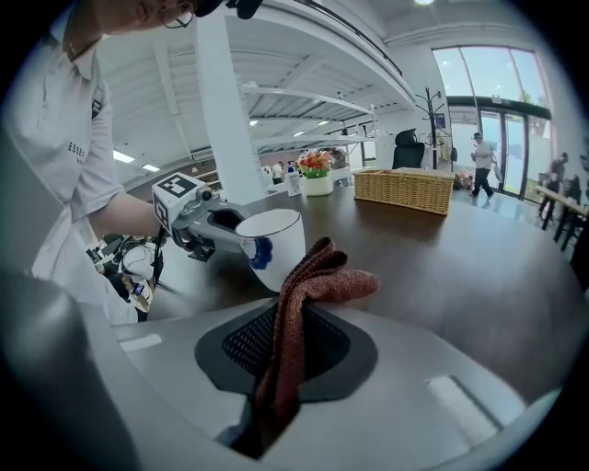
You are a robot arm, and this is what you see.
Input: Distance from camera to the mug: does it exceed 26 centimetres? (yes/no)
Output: No
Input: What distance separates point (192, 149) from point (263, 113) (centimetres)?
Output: 420.1 centimetres
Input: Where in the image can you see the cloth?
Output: (291, 322)
